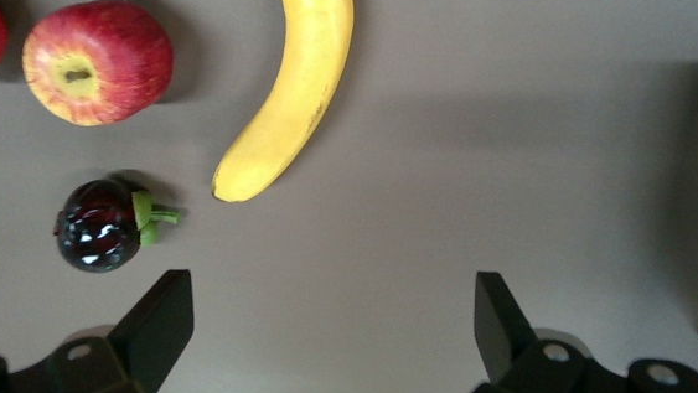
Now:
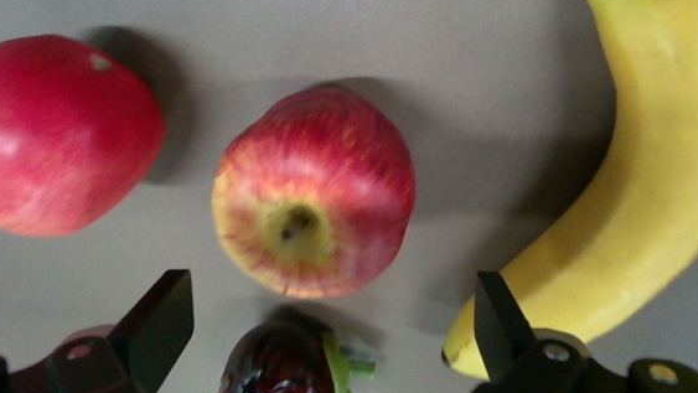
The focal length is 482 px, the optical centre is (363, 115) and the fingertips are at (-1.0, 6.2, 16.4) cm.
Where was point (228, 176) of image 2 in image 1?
[30, 41]
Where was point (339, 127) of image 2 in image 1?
[100, 10]
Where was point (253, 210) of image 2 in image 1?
[47, 61]
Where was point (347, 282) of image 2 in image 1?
[111, 110]
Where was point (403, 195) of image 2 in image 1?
[141, 52]
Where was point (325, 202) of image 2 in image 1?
[89, 54]
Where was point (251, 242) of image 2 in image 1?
[47, 83]
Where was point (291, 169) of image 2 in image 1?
[66, 32]
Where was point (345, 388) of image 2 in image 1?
[146, 218]
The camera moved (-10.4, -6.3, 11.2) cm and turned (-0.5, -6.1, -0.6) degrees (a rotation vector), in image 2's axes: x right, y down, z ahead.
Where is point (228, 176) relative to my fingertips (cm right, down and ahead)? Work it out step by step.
Match in image 1: (30, 41)
Lens distortion: small
Corrected for the turn = (30, 41) rotated by (0.5, 6.1, 0.6) degrees = (101, 39)
Parallax in y = 39 − 176 = -137 px
Pixels from centre = 39 − 115 = -76 px
Depth = (focal length × move down − pixels from centre × move ahead) / parallax = (482 × (-6.3) − (-76) × 11.2) / (-137) = (-3036.6 − (-851.2)) / (-137) = -2185.4 / (-137) = 16.0 cm
Right of the camera = (x − centre x) × depth / focal length = (228 − 363) × 16.0 / 482 = -4.5 cm
Down from the camera = (y − centre y) × depth / focal length = (176 − 115) × 16.0 / 482 = 2.0 cm
Offset = (right, down, depth) − fingertips = (-4.5, 2.0, 16.0) − (-1.0, 6.2, 16.4) = (-3.5, -4.2, -0.4) cm
Between the fingers? no
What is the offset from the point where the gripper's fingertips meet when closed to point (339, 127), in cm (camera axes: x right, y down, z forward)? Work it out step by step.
Match in image 1: (100, 10)
Lens distortion: small
Corrected for the turn = (100, 10) rotated by (0.5, 6.1, 0.6) degrees = (164, 9)
Parallax in x = 164 − 339 = -175 px
Pixels from centre = 164 − 363 = -199 px
Depth = (focal length × move right − pixels from centre × move ahead) / parallax = (482 × (-10.4) − (-199) × 11.2) / (-175) = (-5012.8 − (-2228.8)) / (-175) = -2784 / (-175) = 15.9 cm
Right of the camera = (x − centre x) × depth / focal length = (339 − 363) × 15.9 / 482 = -0.8 cm
Down from the camera = (y − centre y) × depth / focal length = (127 − 115) × 15.9 / 482 = 0.4 cm
Offset = (right, down, depth) − fingertips = (-0.8, 0.4, 15.9) − (-1.0, 6.2, 16.4) = (0.2, -5.8, -0.5) cm
Between the fingers? no
